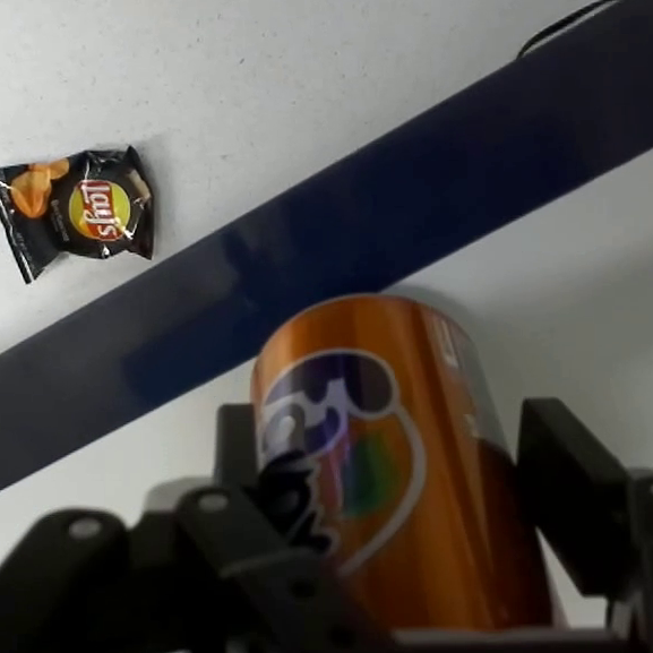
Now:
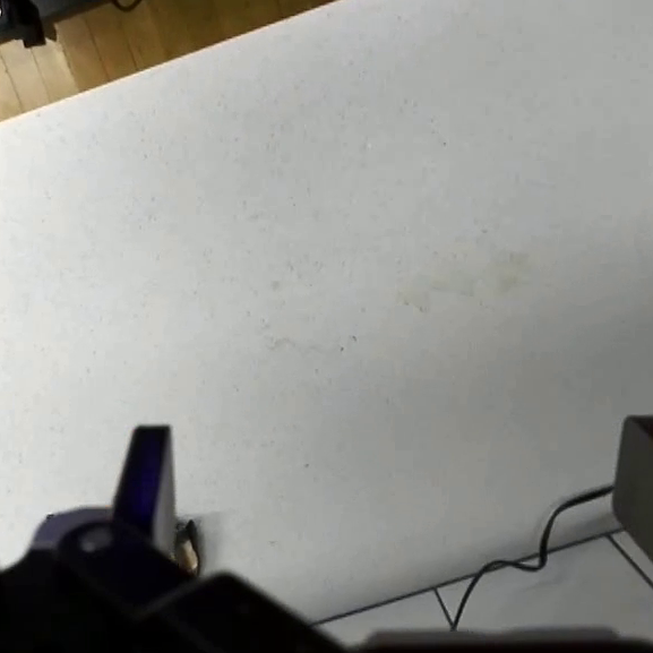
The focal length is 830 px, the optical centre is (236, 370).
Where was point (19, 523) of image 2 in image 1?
out of view
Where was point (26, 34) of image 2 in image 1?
out of view
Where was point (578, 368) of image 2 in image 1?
out of view
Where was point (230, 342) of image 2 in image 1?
out of view
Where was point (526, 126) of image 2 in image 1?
out of view
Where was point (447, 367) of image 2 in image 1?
out of view
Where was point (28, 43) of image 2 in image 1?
out of view
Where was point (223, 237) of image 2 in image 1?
out of view
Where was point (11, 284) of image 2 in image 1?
out of view
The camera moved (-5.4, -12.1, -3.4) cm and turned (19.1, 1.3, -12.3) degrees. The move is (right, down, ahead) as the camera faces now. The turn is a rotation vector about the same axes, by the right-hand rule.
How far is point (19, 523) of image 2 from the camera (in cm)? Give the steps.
In image 1: out of view, so can't triangulate
Depth by eye: about 89.9 cm
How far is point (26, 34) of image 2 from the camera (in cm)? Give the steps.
In image 1: out of view, so can't triangulate
Depth by eye: about 81.1 cm
